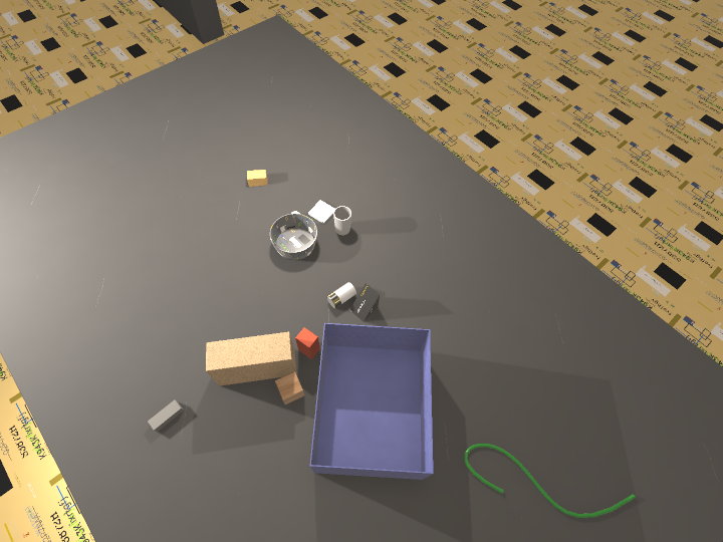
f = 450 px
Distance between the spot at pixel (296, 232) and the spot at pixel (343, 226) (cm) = 13
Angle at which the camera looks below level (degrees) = 61
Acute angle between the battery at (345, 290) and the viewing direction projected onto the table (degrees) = 49
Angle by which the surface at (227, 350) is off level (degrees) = 0
